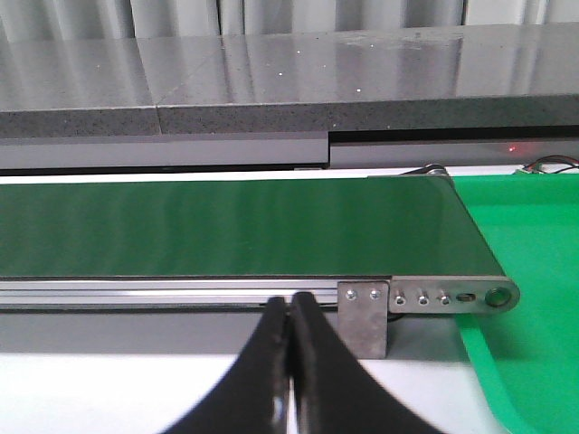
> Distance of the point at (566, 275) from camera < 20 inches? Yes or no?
Yes
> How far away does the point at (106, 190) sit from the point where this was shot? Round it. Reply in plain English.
The camera depth at the point at (106, 190) is 17 inches.
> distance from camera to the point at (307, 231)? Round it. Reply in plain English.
The distance between the lens and the point at (307, 231) is 14 inches.
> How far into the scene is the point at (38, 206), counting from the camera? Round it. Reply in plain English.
The photo places the point at (38, 206) at a depth of 16 inches.
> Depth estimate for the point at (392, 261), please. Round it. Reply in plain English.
The estimated depth of the point at (392, 261) from the camera is 12 inches.
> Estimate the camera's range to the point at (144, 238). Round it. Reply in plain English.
The camera sees the point at (144, 238) at a depth of 14 inches.
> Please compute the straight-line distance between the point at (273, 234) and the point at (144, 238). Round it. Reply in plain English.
The direct distance between the point at (273, 234) and the point at (144, 238) works out to 4 inches.
